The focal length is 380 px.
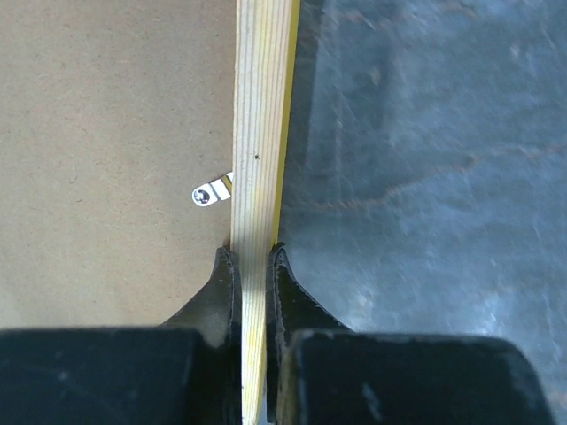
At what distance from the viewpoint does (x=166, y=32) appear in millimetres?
119

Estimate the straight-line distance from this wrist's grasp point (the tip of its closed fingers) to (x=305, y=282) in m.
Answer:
0.03

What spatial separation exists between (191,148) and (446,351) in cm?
11.9

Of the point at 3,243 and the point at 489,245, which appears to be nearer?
the point at 489,245

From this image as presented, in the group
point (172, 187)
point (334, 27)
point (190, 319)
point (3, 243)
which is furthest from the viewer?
point (3, 243)

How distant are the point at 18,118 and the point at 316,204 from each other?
0.12 meters

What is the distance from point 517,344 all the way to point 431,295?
0.04 m

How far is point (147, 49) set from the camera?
122mm

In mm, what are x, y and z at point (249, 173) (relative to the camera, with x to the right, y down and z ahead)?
(-11, -13, 127)

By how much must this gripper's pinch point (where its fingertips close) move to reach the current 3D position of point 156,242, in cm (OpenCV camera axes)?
(-4.3, -0.5, 1.0)

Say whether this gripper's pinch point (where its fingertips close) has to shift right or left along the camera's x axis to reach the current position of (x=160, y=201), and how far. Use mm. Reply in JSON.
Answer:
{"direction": "left", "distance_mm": 38}

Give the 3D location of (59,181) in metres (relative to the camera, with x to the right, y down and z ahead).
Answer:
(-0.091, -0.013, 0.149)

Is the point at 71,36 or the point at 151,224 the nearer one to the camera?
the point at 71,36

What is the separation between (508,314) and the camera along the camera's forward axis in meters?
0.16

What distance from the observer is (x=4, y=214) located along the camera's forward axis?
0.16m

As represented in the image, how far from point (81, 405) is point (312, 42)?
11.6 cm

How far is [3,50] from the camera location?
4.98 inches

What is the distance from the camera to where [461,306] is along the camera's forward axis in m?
0.16

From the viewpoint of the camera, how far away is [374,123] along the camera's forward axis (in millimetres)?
130

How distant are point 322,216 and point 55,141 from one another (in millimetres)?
107

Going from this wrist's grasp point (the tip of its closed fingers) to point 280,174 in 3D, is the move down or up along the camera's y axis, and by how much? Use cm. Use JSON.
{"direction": "up", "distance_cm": 3.0}

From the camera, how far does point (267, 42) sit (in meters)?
0.11

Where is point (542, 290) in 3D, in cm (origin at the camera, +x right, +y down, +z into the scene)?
(10.0, 3.1, 15.4)

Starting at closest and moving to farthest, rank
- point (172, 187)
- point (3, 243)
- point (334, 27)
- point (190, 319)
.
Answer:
point (190, 319)
point (334, 27)
point (172, 187)
point (3, 243)

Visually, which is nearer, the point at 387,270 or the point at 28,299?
the point at 387,270

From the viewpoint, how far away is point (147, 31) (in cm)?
11.9
